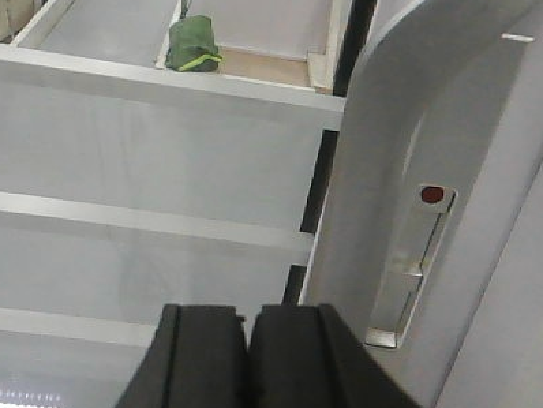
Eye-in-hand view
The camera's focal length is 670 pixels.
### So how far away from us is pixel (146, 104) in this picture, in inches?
10.6 inches.

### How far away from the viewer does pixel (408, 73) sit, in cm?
19.7 centimeters.

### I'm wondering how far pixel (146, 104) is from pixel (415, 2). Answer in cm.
12.1 centimeters.

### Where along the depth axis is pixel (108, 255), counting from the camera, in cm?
30.0 centimeters.

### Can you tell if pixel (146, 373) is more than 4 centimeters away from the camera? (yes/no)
Yes.

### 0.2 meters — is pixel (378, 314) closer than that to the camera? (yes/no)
No.

